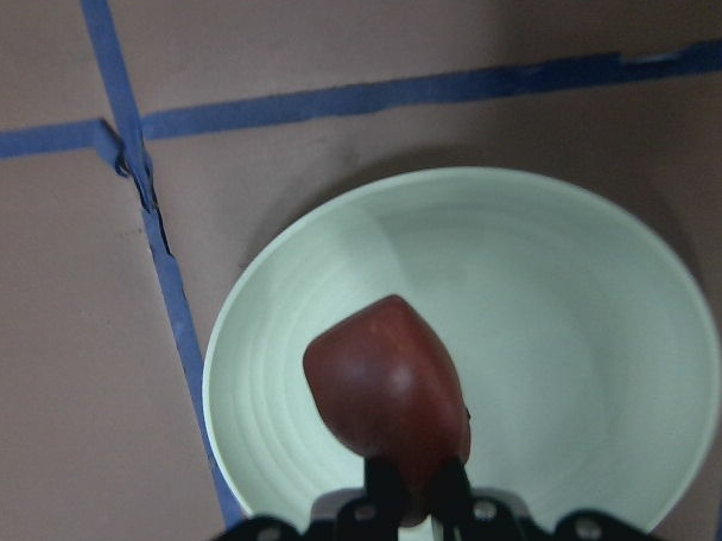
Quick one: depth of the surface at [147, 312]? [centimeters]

About 23.6 centimeters.

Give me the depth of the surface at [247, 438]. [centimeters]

Its depth is about 23.7 centimeters.

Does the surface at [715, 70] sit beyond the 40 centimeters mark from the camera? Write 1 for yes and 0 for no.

0

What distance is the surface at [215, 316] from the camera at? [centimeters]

Around 23.5 centimeters.

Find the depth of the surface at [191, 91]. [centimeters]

Depth: 20.0 centimeters.

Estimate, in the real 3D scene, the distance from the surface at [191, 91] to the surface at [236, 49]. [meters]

Around 0.023 meters.

